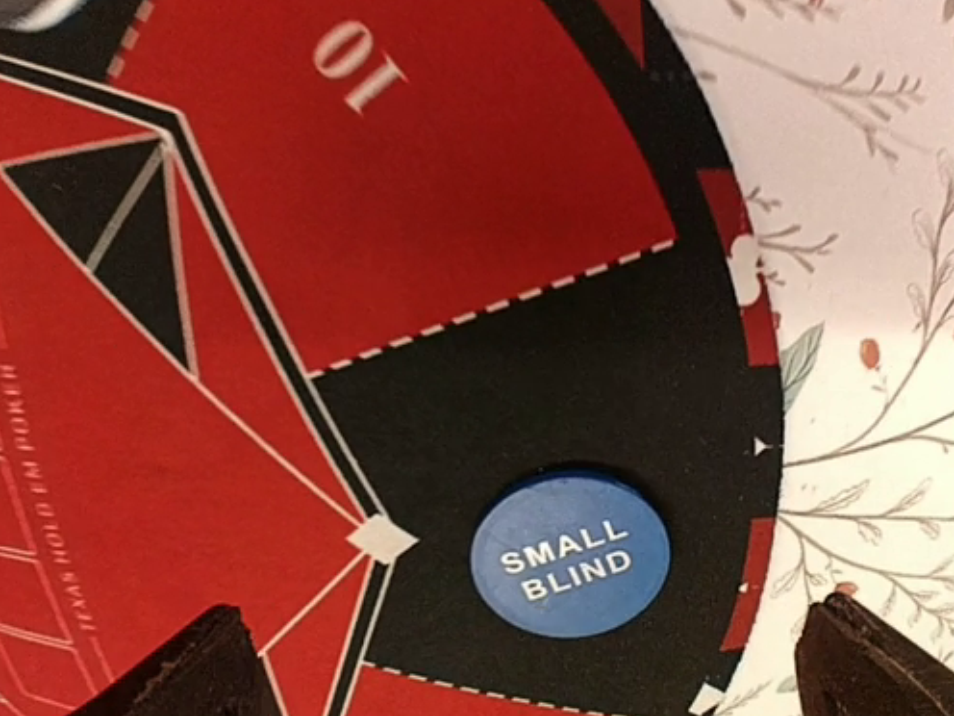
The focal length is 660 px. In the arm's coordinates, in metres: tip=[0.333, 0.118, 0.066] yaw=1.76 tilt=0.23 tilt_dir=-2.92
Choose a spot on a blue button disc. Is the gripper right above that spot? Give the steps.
Blue button disc: pixel (570, 555)
Going straight down, the gripper lands at: (527, 489)
Offset right in the picture ≈ 0.010 m
Offset up in the picture ≈ -0.018 m
Picture right, in the arm's axes = (cos(yaw), sin(yaw)) = (cos(1.76), sin(1.76)) = (-0.188, 0.982)
Picture up, in the arm's axes = (-sin(yaw), cos(yaw)) = (-0.982, -0.188)
Move = offset right * picture right + offset up * picture up = 0.010 * (-0.188, 0.982) + (-0.018) * (-0.982, -0.188) = (0.016, 0.013) m
Goal = tip + move = (0.333, 0.118) + (0.016, 0.013) = (0.349, 0.131) m
Distance to move = sqrt(0.016^2 + 0.013^2) = 0.021 m
Lined up (within 0.02 m)? 0.021 >= 0.02, so no
